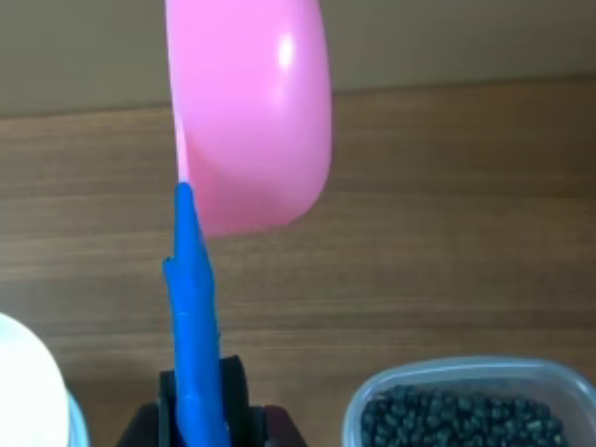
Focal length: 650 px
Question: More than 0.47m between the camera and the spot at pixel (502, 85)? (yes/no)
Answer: yes

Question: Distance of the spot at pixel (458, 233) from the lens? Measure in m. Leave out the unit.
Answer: 0.566

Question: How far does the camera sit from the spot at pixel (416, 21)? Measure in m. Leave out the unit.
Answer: 0.573

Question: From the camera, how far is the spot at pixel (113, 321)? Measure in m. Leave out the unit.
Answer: 0.510

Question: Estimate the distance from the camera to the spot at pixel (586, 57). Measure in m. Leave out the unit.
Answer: 0.641

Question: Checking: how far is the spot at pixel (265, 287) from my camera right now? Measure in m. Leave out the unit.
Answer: 0.532

